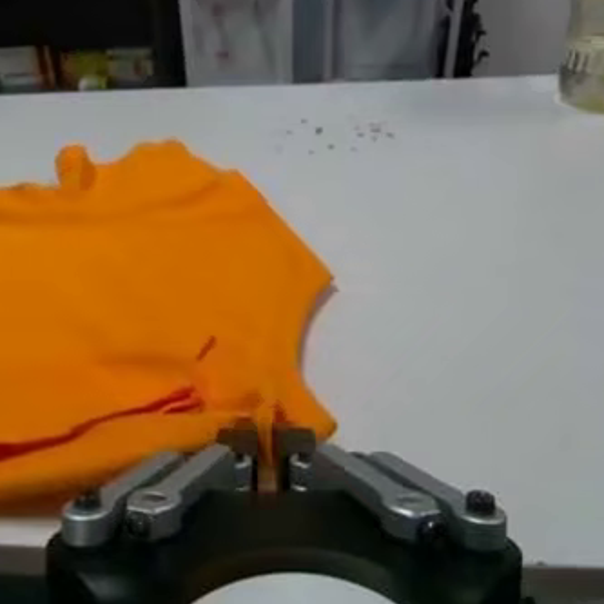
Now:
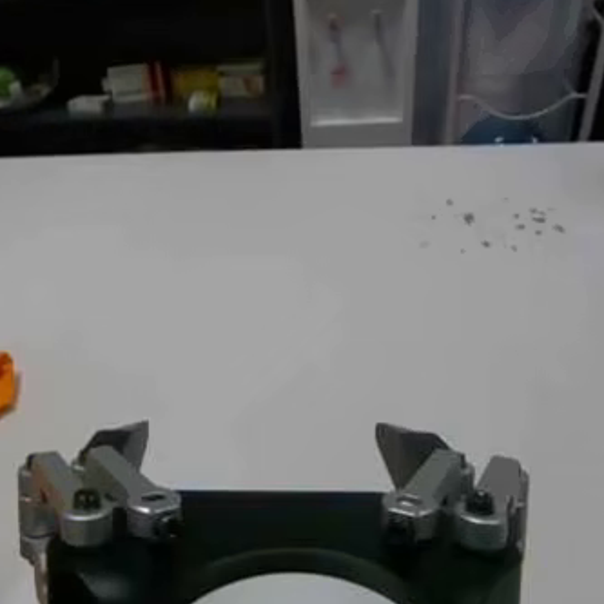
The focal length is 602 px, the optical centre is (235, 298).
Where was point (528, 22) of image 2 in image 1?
[392, 16]
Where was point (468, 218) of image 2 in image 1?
[318, 131]
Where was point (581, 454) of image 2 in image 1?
[391, 271]
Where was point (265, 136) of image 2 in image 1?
hidden
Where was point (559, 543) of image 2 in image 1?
[369, 322]
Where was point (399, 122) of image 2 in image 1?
hidden
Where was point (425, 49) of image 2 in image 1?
[302, 38]
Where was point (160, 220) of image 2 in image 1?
[45, 141]
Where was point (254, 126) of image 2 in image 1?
hidden
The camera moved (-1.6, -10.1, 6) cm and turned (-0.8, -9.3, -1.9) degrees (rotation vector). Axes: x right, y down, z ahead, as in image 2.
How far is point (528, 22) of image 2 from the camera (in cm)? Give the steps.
Match in image 1: (392, 16)
Lens distortion: small
Corrected for the turn = (392, 16) rotated by (0.8, 9.3, 1.9) degrees = (514, -4)
Parallax in y = -4 - 22 = -26 px
Pixels from centre = -4 - 298 = -302 px
Depth = (focal length · move down - pixels from centre · move ahead) / parallax = (602 · (-10.1) - (-302) · 6) / (-26) = (-6080.2 - (-1812)) / (-26) = -4268.2 / (-26) = 164.2 cm
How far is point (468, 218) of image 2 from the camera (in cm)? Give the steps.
Match in image 1: (318, 131)
Lens distortion: small
Corrected for the turn = (318, 131) rotated by (0.8, 9.3, 1.9) degrees = (427, 120)
Parallax in y = 120 - 218 = -98 px
Pixels from centre = 120 - 298 = -178 px
Depth = (focal length · move down - pixels from centre · move ahead) / parallax = (602 · (-10.1) - (-178) · 6) / (-98) = (-6080.2 - (-1068)) / (-98) = -5012.2 / (-98) = 51.1 cm
